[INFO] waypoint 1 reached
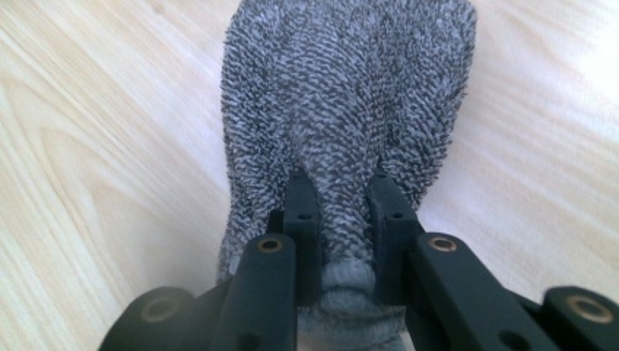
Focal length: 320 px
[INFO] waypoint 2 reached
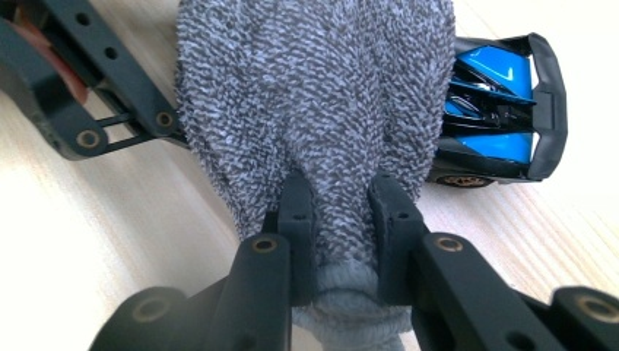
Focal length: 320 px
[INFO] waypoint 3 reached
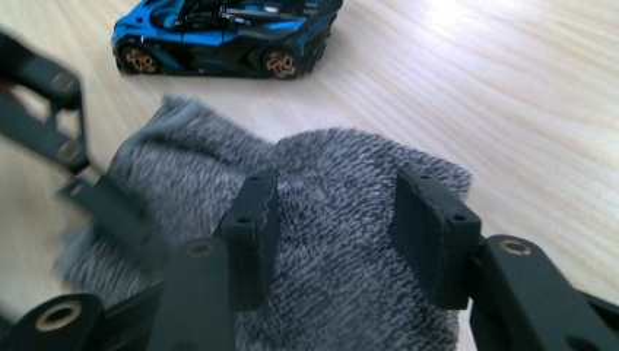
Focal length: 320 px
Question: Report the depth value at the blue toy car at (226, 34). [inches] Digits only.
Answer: 6.8

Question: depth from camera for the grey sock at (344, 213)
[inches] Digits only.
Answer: 3.6

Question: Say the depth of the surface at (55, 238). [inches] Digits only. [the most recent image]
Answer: 5.8

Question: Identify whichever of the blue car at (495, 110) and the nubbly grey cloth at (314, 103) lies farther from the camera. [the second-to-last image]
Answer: blue car

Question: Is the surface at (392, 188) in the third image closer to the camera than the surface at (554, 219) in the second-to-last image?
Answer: Yes.

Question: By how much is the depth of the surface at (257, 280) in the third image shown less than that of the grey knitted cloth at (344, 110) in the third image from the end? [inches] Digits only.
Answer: 1.0

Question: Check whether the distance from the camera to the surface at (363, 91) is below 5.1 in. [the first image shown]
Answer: Yes.

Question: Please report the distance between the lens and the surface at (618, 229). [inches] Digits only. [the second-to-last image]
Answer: 6.2

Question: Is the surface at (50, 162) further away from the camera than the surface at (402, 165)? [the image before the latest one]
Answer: Yes.

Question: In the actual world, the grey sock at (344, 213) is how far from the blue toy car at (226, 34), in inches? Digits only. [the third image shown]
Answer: 5.2

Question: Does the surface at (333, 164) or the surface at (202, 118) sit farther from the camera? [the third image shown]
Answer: surface at (202, 118)

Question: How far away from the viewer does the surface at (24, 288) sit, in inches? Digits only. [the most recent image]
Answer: 5.4

